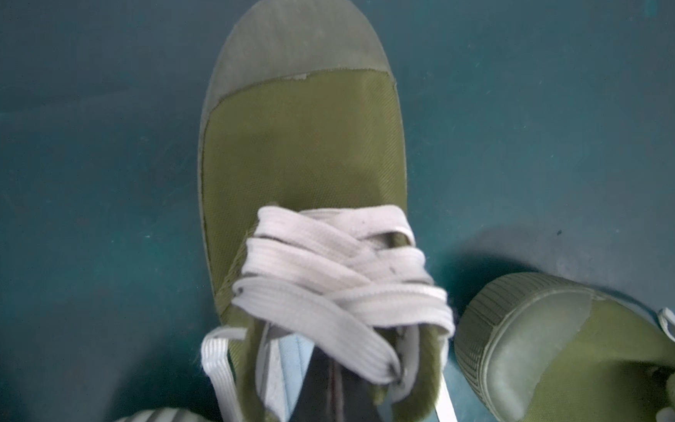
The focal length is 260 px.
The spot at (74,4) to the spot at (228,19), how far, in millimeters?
73 mm.
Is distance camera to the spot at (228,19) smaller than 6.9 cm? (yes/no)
No.
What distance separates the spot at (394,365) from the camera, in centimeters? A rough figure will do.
7 cm.
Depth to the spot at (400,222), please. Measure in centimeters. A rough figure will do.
9 cm.
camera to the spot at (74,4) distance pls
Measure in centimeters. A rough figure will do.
12 cm.
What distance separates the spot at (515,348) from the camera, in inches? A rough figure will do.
6 in.
